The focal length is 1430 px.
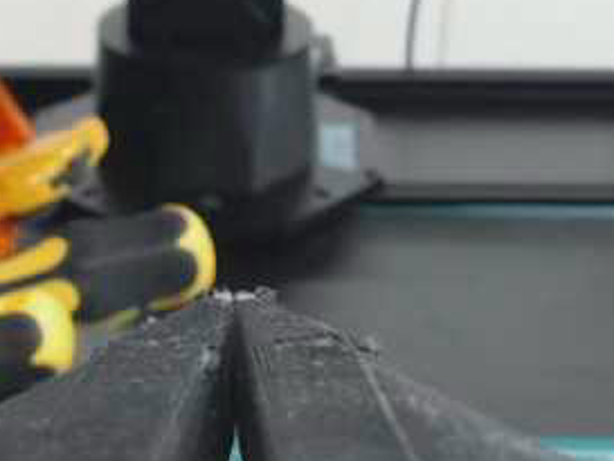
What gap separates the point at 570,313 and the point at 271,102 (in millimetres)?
195

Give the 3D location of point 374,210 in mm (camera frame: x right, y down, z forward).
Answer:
(38, -11, 816)

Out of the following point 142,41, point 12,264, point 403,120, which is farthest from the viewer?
point 403,120

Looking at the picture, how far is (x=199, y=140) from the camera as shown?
77.0 centimetres

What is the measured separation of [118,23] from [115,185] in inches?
3.62

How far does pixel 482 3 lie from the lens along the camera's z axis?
198.3 centimetres

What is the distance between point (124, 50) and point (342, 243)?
15.8 centimetres

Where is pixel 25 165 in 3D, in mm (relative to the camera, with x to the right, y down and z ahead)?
(-95, -22, 480)

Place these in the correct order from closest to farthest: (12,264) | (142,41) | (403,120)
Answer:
(12,264), (142,41), (403,120)

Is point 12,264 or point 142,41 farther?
point 142,41

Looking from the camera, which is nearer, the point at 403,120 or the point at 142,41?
the point at 142,41

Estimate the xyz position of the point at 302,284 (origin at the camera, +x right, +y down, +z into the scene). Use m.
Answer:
(-0.002, 0.028, 0.743)

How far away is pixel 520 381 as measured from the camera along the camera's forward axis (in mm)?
673

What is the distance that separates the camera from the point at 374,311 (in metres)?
0.72

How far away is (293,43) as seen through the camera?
790 mm

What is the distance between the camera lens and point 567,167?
878 mm

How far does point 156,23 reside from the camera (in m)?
0.78

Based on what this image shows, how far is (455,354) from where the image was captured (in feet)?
2.28

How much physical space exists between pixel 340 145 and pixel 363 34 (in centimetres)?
118.9

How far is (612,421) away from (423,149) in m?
0.76

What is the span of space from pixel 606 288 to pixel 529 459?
2.278 ft

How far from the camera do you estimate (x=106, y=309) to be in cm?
40.5
